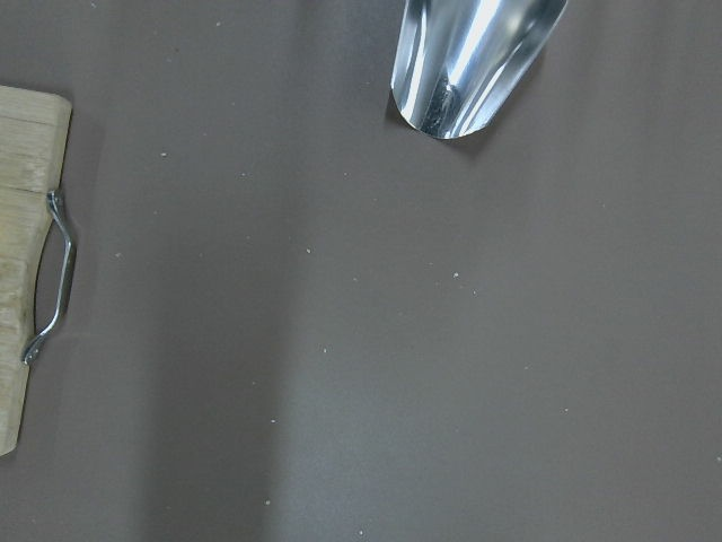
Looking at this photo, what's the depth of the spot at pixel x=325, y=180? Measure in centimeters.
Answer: 36.3 centimeters.
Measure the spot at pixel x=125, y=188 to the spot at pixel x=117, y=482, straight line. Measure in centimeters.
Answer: 20.5 centimeters.
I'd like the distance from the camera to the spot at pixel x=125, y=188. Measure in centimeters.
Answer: 36.0 centimeters.
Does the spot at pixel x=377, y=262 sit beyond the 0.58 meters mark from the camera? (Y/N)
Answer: N.
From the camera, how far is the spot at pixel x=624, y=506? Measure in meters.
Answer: 0.369 meters.
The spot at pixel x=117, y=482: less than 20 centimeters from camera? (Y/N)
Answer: N.
